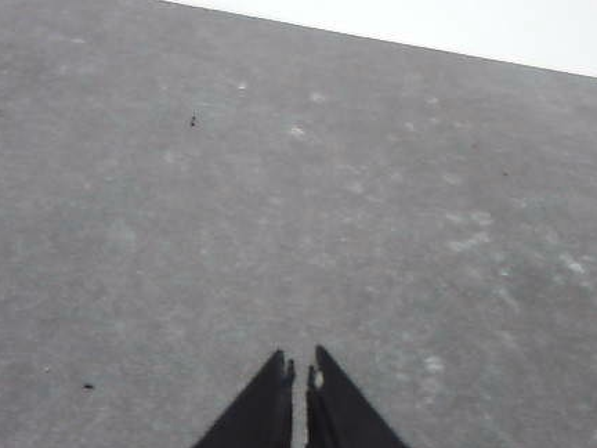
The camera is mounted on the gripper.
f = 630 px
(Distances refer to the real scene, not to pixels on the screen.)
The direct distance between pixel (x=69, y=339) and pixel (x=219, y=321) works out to 7 cm.
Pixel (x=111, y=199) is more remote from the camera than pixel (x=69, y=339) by 9 cm.
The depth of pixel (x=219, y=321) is 29 cm.
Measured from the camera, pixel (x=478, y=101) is 61 cm away.
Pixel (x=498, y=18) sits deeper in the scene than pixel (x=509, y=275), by 33 cm.
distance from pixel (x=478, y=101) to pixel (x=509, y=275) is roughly 28 cm
